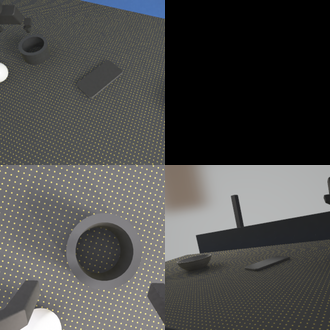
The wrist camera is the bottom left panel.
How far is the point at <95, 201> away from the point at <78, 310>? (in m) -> Roughly 0.183 m.
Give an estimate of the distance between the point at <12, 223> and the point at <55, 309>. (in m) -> 0.155 m
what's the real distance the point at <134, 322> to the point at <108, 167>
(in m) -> I get 0.264 m.
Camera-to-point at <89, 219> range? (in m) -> Maybe 0.169 m.
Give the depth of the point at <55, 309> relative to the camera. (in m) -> Roughly 0.216 m.
